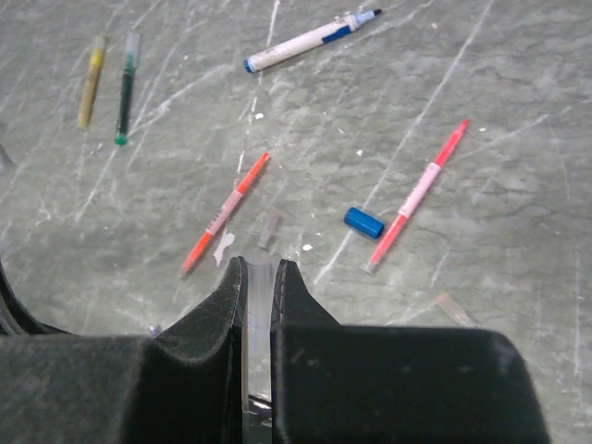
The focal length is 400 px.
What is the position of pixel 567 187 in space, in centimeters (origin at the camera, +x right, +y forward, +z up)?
(19.8, 29.5, 2.5)

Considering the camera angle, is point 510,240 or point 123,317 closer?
point 510,240

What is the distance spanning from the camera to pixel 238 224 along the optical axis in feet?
1.246

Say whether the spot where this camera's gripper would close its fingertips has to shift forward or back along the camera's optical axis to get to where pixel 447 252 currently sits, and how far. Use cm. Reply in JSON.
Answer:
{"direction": "forward", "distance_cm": 16.4}

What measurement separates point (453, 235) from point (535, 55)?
0.522 ft

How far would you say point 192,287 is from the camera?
0.383m

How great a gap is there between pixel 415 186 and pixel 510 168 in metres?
0.071

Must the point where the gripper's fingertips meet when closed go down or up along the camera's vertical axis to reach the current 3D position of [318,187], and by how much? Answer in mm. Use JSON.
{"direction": "up", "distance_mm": 49}

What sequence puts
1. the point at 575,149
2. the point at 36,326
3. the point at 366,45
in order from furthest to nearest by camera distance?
the point at 366,45 → the point at 575,149 → the point at 36,326

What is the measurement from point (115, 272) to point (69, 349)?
16.64 inches

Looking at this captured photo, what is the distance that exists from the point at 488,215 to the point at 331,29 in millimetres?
219

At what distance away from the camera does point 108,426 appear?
0.098 feet

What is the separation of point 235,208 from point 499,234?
0.227 meters

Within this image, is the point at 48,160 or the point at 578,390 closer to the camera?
the point at 578,390

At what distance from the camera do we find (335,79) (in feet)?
1.237

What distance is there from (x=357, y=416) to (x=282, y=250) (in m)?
0.329

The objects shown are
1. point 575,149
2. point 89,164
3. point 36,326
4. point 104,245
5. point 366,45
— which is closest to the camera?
point 36,326

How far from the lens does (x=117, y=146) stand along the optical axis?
453 millimetres

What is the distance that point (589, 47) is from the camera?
1.016ft

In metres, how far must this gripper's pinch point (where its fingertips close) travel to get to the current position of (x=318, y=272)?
0.199

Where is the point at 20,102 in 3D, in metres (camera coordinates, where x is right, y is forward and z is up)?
(-0.374, 0.530, 0.163)

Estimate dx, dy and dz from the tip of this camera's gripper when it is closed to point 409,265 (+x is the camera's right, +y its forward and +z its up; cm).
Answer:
(9.9, 17.2, -1.7)

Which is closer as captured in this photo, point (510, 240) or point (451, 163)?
point (510, 240)

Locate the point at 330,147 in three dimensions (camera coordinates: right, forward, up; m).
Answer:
(0.031, 0.364, 0.067)

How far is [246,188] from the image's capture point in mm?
379

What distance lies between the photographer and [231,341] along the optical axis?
7.4cm

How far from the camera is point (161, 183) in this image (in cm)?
42.1
